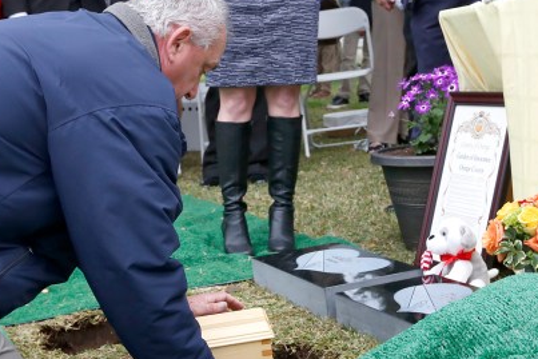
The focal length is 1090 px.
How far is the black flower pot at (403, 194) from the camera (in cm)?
398.9
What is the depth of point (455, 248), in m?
3.080
